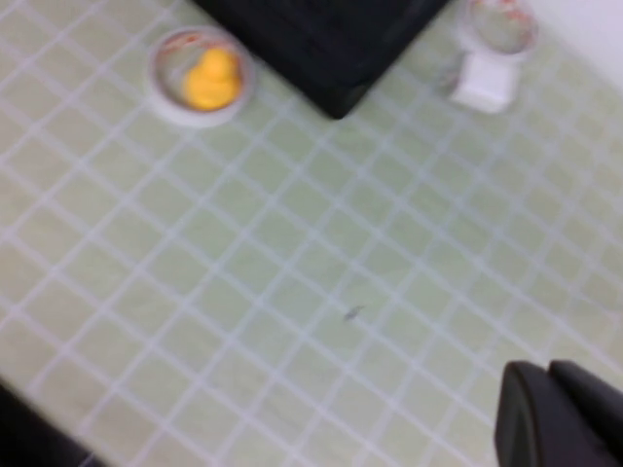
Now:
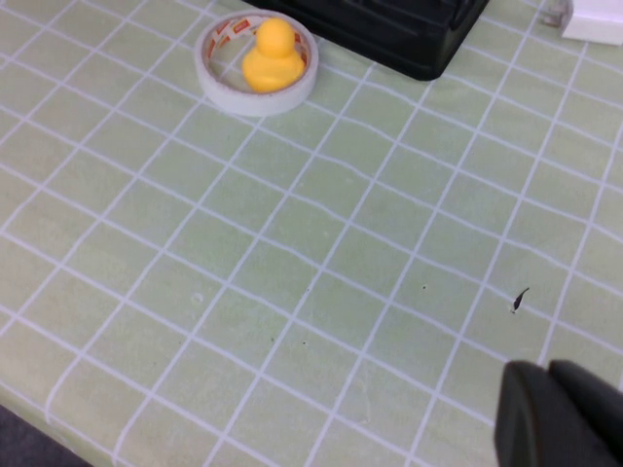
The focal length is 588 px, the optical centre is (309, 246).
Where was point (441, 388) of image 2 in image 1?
[280, 371]
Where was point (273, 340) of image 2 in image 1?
[166, 317]
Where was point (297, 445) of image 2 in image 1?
[169, 396]
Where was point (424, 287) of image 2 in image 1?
[288, 294]
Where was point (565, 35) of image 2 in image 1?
[452, 99]
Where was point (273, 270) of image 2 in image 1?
[176, 263]
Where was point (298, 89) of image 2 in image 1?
[227, 112]
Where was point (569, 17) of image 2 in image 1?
[456, 87]
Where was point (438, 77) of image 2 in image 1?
[344, 118]
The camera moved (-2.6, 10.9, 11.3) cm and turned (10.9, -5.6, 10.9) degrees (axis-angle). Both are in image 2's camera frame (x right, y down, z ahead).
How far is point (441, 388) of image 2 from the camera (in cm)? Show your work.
Same point in image 1: (280, 371)
Lens distortion: small
Corrected for the turn = (280, 371) rotated by (-10.9, 5.6, -10.9) degrees = (374, 492)
Parallax in y = 492 - 388 = 104 px
Pixels from centre = 492 - 246 = 246 px
Depth = (focal length * move down - pixels from centre * move ahead) / parallax = (588 * 10.9 - 246 * 11.3) / 104 = (6409.2 - 2779.8) / 104 = 3629.4 / 104 = 34.9 cm
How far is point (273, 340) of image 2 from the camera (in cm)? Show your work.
Same point in image 1: (166, 317)
Lens distortion: small
Corrected for the turn = (166, 317) rotated by (-10.9, 5.6, -10.9) degrees = (247, 453)
Parallax in y = 453 - 340 = 113 px
Pixels from centre = 453 - 246 = 207 px
Depth = (focal length * move down - pixels from centre * move ahead) / parallax = (588 * 10.9 - 207 * 11.3) / 113 = (6409.2 - 2339.1) / 113 = 4070.1 / 113 = 36.0 cm
